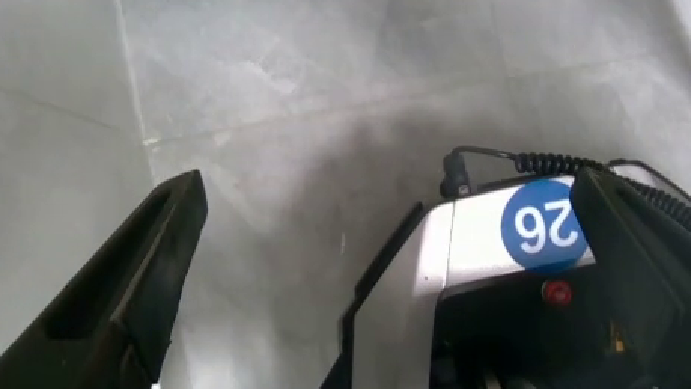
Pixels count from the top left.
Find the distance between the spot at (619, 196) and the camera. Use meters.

Somewhere near 0.121 meters.

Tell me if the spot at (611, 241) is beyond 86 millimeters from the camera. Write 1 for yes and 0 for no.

1

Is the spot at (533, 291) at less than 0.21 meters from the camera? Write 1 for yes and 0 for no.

0

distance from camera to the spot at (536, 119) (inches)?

Somewhere near 30.2 inches.

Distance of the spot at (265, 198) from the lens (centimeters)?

Roughly 75.8 centimeters.

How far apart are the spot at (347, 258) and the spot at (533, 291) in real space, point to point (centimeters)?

About 32.2 centimeters.

